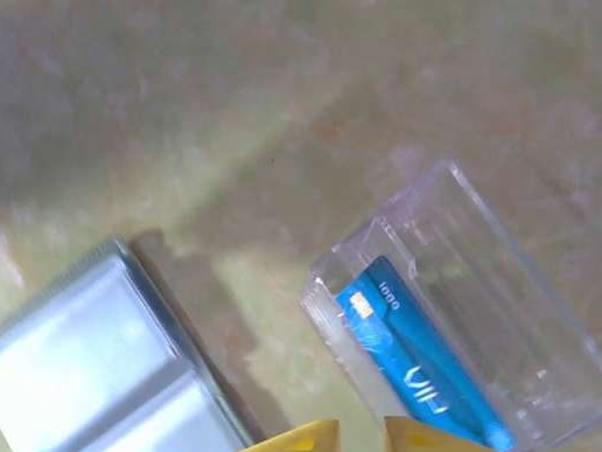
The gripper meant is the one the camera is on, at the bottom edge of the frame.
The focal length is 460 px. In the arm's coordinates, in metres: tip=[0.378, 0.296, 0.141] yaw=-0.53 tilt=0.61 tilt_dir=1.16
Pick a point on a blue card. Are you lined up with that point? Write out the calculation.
Blue card: at (427, 369)
Where the gripper would land, going straight down: (383, 384)
Offset right in the image ≈ 0.019 m
Offset up in the image ≈ 0.009 m
Image right, in the arm's axes = (cos(yaw), sin(yaw)) = (cos(-0.53), sin(-0.53)) = (0.863, -0.506)
Image up, in the arm's axes = (-sin(yaw), cos(yaw)) = (0.506, 0.863)
Move = offset right × image right + offset up × image up = 0.019 × (0.863, -0.506) + 0.009 × (0.506, 0.863) = (0.021, -0.002) m
New position = tip + move = (0.378, 0.296) + (0.021, -0.002) = (0.399, 0.294) m
Distance to move = √(0.021² + (-0.002)²) = 0.021 m
Lined up (within 0.02 m)? 0.021 ≥ 0.02, so no
